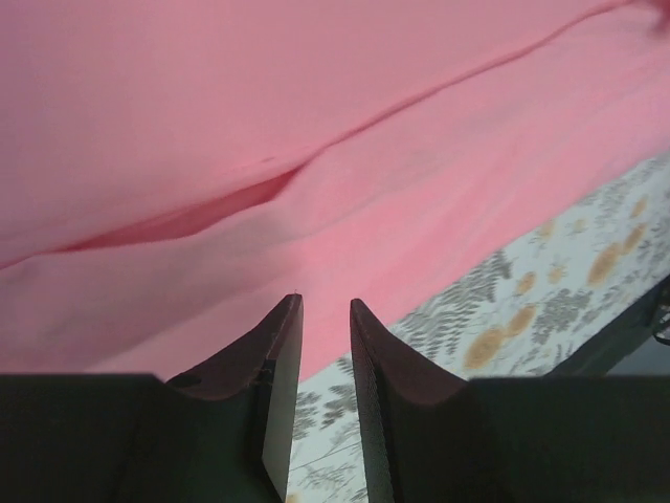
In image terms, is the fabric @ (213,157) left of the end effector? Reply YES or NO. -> YES
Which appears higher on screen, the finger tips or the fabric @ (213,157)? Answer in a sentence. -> In the photo, the fabric @ (213,157) appears higher than the finger tips.
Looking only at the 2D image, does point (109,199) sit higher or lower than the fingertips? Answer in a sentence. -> Point (109,199) is higher in the 2D image.
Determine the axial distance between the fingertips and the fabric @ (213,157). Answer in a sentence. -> Projected onto the approach axis, the distance from the fingertips to the fabric @ (213,157) comes to 0.026 m.
